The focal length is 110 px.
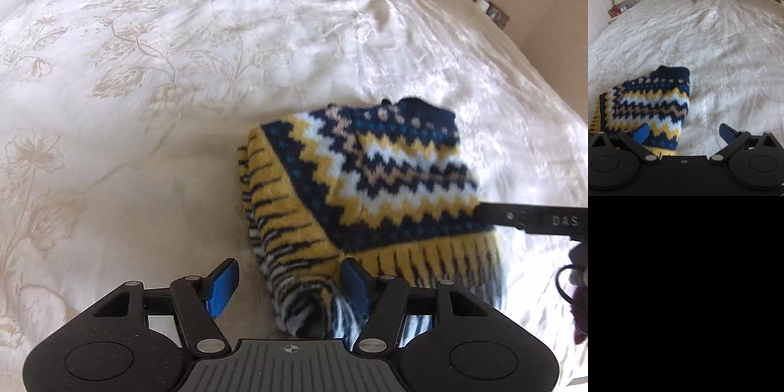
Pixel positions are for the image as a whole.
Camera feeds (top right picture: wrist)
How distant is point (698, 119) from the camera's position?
200 mm

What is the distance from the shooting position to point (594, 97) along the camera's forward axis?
0.277m

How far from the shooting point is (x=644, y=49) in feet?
1.111

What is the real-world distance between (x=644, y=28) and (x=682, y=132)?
498mm

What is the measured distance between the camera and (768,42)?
0.858ft

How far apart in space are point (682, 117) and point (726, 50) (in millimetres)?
237

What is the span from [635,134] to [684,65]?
0.227 metres

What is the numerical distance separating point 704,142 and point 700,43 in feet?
0.926

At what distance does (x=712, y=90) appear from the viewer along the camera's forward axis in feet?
0.741

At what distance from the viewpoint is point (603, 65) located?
0.346 meters

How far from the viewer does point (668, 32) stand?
14.84 inches

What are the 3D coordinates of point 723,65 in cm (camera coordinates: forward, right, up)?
(25.8, 9.3, 7.9)

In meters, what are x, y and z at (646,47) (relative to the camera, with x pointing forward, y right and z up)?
(0.342, -0.136, 0.174)

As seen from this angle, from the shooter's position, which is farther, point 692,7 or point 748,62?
point 692,7

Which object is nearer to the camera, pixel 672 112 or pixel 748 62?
pixel 672 112

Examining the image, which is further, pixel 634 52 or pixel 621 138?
pixel 634 52

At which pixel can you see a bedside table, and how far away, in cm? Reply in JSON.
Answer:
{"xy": [614, 18], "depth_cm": 96.2}

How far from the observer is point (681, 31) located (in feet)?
1.211
